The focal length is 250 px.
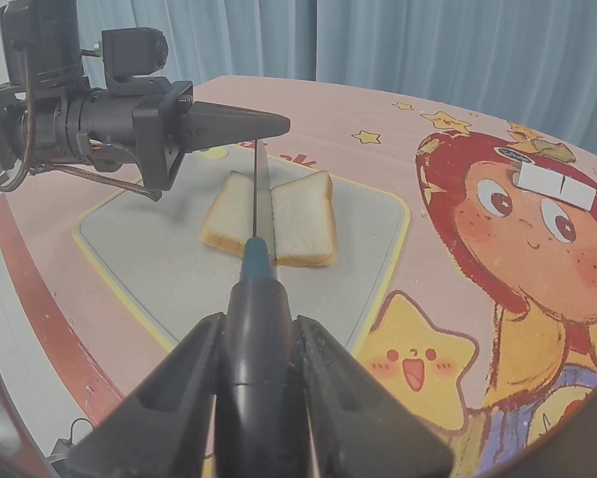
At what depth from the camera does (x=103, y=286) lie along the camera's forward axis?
15.0 cm

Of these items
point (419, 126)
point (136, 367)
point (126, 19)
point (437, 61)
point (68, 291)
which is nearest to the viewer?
point (136, 367)

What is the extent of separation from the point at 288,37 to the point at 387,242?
3.333ft

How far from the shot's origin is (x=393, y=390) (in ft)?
0.404

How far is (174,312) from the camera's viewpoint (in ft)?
0.472

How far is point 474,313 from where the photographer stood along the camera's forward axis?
15.0 centimetres

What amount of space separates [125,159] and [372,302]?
0.180 meters

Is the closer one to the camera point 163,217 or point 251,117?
point 251,117

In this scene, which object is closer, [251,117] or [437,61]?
[251,117]

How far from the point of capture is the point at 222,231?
16.6 centimetres

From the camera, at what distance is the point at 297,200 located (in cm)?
19.4

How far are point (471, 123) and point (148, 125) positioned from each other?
45.8 cm

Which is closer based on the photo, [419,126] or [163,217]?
[163,217]

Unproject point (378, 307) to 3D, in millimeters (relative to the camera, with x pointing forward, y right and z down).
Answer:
(155, 49, 43)

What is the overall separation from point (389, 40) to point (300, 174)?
2.804 ft

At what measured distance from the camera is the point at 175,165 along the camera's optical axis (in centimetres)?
13.9

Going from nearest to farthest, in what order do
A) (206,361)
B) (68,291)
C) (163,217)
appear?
(206,361)
(68,291)
(163,217)

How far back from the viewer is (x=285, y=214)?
187mm

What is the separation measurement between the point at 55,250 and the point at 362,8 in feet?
3.451

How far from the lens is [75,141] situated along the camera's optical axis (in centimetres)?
11.4

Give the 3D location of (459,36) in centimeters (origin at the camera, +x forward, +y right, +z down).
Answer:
(59.7, 57.0, -62.9)

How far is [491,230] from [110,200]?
1.183 ft

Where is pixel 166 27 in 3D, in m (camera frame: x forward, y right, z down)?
(0.955, -0.715, -1.157)
